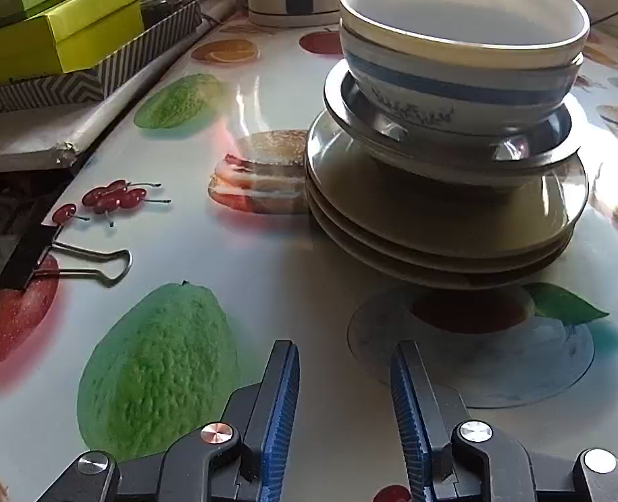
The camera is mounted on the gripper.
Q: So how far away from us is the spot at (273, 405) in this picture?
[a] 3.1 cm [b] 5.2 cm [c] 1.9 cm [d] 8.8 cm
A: d
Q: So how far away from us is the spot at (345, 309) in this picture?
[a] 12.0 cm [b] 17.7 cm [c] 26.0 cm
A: b
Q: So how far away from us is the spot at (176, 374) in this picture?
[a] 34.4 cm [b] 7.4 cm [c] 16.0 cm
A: c
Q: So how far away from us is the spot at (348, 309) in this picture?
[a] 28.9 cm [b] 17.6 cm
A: b
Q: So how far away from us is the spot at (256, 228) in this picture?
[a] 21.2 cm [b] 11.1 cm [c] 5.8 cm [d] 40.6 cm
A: a
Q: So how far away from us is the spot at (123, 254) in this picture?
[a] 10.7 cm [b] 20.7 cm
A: b
